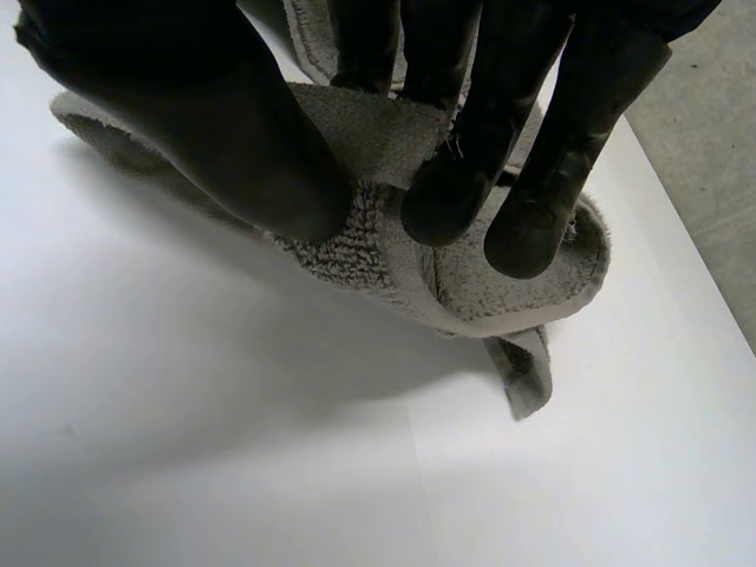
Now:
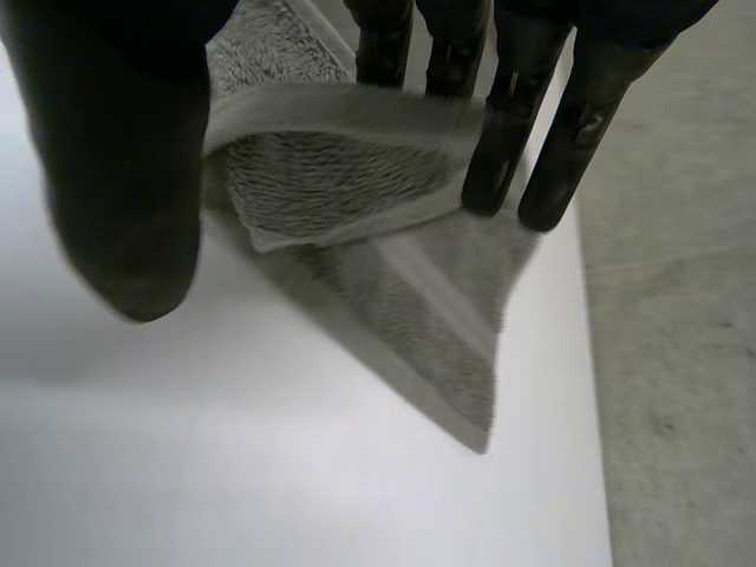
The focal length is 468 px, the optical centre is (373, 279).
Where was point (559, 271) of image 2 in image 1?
[669, 247]
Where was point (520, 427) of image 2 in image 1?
[706, 436]
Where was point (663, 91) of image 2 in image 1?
[711, 20]
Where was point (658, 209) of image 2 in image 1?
[754, 145]
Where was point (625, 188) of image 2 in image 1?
[705, 134]
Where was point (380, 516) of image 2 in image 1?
out of view
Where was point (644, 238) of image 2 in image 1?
[748, 180]
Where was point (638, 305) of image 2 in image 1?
out of view
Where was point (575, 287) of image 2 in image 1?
[689, 256]
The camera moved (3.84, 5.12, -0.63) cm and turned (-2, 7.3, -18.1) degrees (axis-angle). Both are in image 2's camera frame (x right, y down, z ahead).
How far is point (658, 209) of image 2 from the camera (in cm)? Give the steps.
Same point in image 1: (754, 145)
Lens distortion: small
Without the rotation = (754, 145) rotated by (2, -7.3, 18.1) degrees = (689, 247)
Parallax in y = 247 - 209 = 38 px
Pixels from centre = 247 - 279 = -32 px
Depth = (focal length * move down - pixels from centre * move ahead) / parallax = (468 * 5.12 - (-32) * (-0.63)) / 38 = (2396.16 - 20.16) / 38 = 2376 / 38 = 62.5 cm
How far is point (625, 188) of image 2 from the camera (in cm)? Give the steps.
Same point in image 1: (705, 134)
Lens distortion: small
Without the rotation = (705, 134) rotated by (2, -7.3, 18.1) degrees = (653, 223)
Parallax in y = 223 - 188 = 35 px
Pixels from centre = 223 - 279 = -56 px
Depth = (focal length * move down - pixels from centre * move ahead) / parallax = (468 * 5.12 - (-56) * (-0.63)) / 35 = (2396.16 - 35.28) / 35 = 2360.88 / 35 = 67.5 cm
